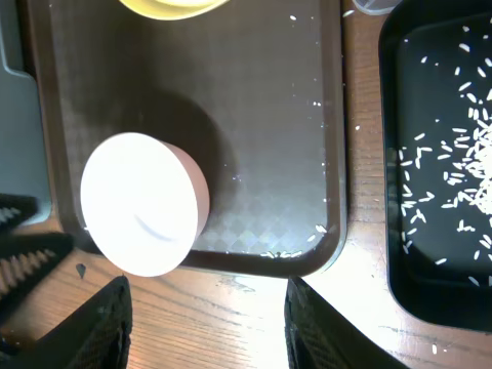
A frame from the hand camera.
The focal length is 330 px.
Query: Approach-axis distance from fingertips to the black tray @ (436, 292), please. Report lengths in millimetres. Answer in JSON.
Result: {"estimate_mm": 98}
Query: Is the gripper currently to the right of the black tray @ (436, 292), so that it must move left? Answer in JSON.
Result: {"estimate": false}
